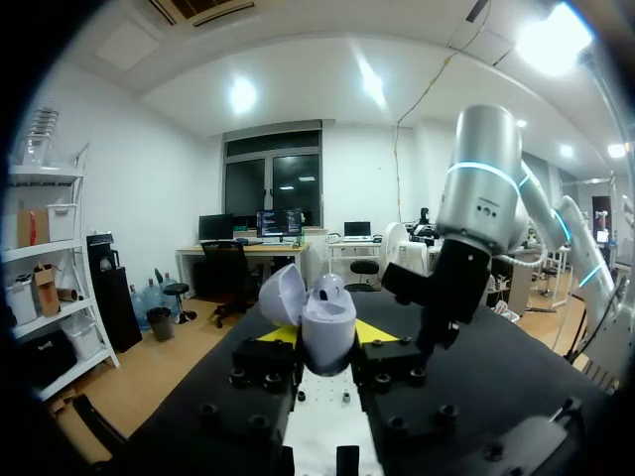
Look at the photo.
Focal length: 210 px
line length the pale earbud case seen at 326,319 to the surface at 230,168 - 3.6 meters
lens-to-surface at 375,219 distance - 2.8 meters
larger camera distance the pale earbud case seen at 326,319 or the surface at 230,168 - the surface at 230,168
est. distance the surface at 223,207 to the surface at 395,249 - 2.8 meters
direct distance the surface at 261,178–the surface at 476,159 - 3.2 meters
